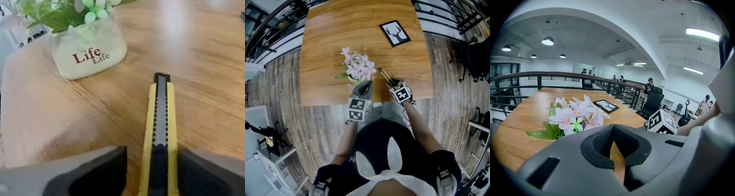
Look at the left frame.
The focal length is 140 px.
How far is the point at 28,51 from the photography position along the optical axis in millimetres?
453

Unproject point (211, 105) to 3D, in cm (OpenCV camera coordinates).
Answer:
(9.2, 1.0, 12.8)

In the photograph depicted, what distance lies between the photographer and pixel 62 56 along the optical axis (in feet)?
0.649

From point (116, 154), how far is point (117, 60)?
0.158 metres

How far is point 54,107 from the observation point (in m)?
0.198

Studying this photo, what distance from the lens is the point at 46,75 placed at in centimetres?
27.4

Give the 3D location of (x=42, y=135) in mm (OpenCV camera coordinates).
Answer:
(-99, 48, 167)

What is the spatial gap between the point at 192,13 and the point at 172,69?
11.38 inches

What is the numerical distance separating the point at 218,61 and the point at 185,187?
172 millimetres

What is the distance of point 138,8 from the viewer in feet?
1.609

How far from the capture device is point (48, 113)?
7.57 inches

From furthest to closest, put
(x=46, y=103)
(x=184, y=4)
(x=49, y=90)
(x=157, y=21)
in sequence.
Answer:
(x=184, y=4) → (x=157, y=21) → (x=49, y=90) → (x=46, y=103)

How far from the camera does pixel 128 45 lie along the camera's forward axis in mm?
273

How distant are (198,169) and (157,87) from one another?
0.083 metres

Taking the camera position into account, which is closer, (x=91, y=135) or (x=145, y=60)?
(x=91, y=135)

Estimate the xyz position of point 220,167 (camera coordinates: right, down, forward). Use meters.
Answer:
(0.050, 0.039, 0.060)

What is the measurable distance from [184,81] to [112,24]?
13.3cm

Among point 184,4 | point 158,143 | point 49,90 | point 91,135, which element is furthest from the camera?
point 184,4

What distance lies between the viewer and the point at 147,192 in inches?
3.63

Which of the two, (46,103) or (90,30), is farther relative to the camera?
(46,103)

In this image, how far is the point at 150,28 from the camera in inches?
12.28

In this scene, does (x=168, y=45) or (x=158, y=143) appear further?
(x=168, y=45)

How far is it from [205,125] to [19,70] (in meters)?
0.436
